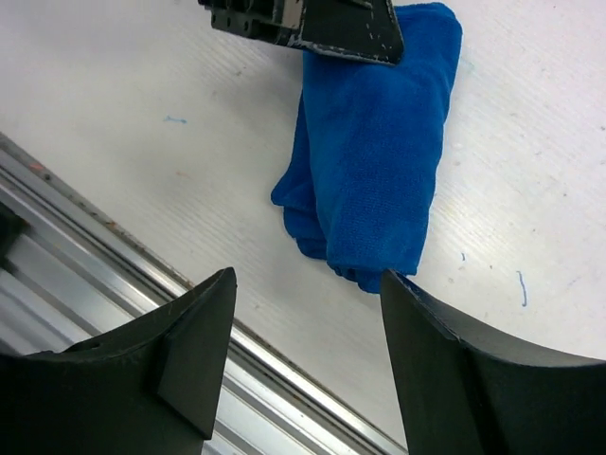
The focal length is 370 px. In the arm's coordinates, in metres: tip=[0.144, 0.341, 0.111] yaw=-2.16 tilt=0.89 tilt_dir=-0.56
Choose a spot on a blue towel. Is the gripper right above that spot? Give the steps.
Blue towel: at (354, 191)
Where the gripper would land: (314, 262)
Offset right in the picture ~ 0.020 m
Offset up in the picture ~ 0.038 m
Picture right, in the arm's axes = (cos(yaw), sin(yaw)) = (cos(-2.16), sin(-2.16)) = (-0.556, -0.831)
Picture up, in the arm's axes = (-sin(yaw), cos(yaw)) = (0.831, -0.556)
Move = offset right * picture right + offset up * picture up = 0.020 * (-0.556, -0.831) + 0.038 * (0.831, -0.556) = (0.020, -0.038) m
Goal = tip + move = (0.144, 0.341) + (0.020, -0.038) = (0.164, 0.303) m
Length of the move = sqrt(0.020**2 + (-0.038)**2) = 0.043 m
Lined up (within 0.02 m)? 0.043 >= 0.02, so no
